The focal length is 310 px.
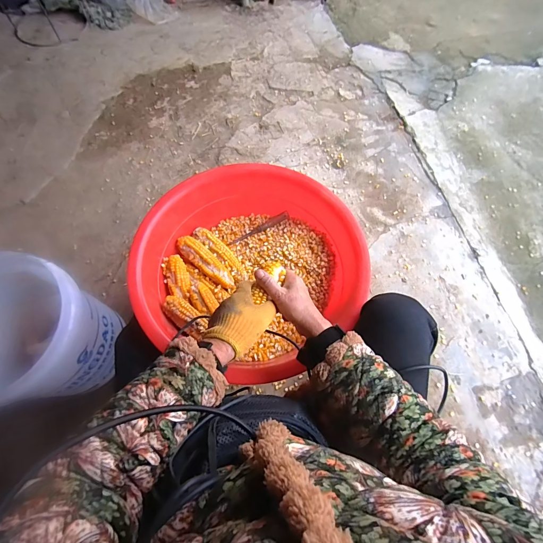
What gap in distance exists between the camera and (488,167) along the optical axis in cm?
128.6

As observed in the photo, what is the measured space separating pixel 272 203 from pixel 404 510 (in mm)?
640

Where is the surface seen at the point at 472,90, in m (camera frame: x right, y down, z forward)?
(0.945, -0.853, 1.442)

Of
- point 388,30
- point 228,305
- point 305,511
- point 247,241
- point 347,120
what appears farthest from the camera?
point 388,30

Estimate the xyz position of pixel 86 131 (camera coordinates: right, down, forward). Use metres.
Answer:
(-0.752, -0.568, 1.242)

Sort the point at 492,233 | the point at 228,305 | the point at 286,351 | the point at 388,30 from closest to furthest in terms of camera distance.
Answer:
1. the point at 228,305
2. the point at 286,351
3. the point at 492,233
4. the point at 388,30

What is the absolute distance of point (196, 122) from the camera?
1.316 meters

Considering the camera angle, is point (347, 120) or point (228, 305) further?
point (347, 120)

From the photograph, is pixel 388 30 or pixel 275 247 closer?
pixel 275 247

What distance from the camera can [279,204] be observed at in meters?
0.732

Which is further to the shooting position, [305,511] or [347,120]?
[347,120]

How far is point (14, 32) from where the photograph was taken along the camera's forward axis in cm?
148.8

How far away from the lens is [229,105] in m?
1.354

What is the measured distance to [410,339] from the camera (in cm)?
44.9

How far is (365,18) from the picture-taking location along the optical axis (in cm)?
172.9

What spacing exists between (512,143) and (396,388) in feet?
4.911

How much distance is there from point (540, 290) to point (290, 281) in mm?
1101

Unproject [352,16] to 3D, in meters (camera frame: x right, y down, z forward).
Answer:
(0.460, -1.449, 1.736)

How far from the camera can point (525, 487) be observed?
31.51 inches

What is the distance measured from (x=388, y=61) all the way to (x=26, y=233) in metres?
1.794

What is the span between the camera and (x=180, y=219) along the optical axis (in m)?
0.674

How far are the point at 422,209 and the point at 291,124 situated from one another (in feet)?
2.130

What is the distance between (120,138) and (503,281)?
156.0 centimetres
